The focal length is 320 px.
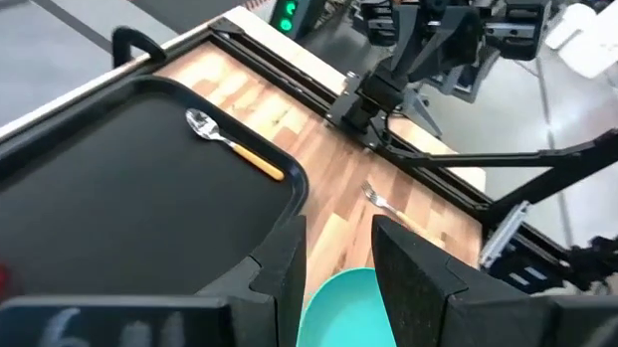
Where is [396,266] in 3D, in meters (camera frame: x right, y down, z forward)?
(0.023, 0.024, 0.084)

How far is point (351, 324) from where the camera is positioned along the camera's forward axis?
1.556ft

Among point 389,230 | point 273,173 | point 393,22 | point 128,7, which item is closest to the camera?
point 389,230

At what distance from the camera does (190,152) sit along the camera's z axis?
529 mm

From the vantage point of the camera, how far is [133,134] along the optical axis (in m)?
0.51

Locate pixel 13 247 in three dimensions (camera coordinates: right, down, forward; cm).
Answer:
(-33.4, 8.3, 36.5)

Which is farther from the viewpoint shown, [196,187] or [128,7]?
[128,7]

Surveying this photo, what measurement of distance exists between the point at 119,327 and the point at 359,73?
2404 mm

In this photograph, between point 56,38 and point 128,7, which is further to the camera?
point 128,7

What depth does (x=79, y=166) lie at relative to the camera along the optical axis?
44.4cm

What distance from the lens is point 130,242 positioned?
1.367 ft

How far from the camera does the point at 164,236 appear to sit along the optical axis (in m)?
0.44

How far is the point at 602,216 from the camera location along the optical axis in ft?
9.58

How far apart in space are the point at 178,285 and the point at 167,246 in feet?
0.18

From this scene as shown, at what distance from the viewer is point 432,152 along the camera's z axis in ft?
2.62

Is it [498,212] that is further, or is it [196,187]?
[498,212]

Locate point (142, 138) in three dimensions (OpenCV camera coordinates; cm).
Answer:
(-26.1, -5.5, 50.8)

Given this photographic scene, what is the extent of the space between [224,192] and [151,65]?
28.2 centimetres

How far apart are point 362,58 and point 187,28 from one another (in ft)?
4.09

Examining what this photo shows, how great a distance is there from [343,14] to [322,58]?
29.55 inches

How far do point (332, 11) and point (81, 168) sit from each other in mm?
2554

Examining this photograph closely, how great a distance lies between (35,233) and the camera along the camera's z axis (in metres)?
0.38

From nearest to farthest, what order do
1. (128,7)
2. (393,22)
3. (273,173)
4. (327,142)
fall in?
1. (393,22)
2. (273,173)
3. (327,142)
4. (128,7)
